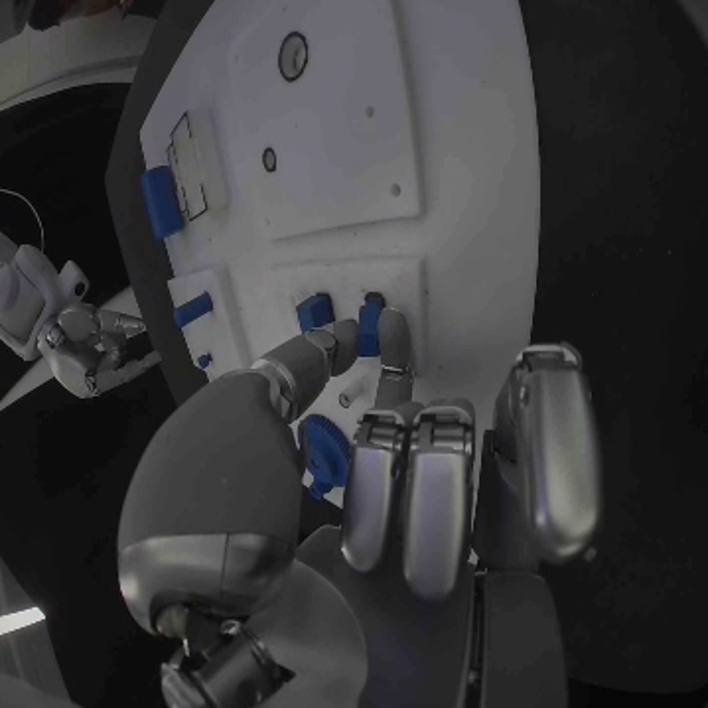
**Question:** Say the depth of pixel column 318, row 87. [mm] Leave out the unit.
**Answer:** 105

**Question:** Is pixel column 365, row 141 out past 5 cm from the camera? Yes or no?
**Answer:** Yes

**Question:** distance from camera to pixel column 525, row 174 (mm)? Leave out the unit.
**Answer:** 84

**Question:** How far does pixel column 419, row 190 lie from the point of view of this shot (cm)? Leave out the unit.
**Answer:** 10.4

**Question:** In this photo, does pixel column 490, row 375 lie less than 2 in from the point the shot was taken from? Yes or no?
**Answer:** No

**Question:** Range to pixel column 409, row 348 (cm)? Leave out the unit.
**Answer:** 12.7

